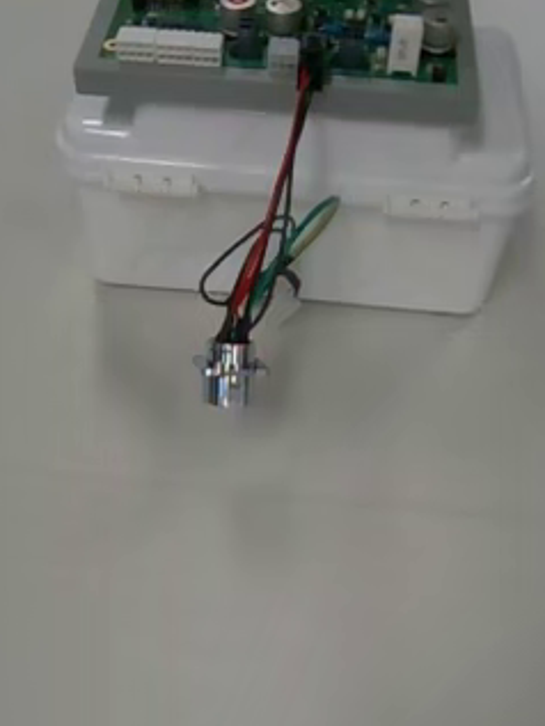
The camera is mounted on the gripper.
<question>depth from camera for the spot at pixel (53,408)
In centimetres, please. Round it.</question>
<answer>49 cm.</answer>
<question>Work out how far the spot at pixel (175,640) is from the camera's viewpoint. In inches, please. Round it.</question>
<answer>16 in.</answer>
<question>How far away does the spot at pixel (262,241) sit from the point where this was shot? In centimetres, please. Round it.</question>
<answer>44 cm.</answer>
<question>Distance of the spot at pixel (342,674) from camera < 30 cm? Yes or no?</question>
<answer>No.</answer>
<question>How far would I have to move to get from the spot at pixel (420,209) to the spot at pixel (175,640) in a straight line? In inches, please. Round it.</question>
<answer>10 in.</answer>
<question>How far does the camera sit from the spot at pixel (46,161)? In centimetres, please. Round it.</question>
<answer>64 cm.</answer>
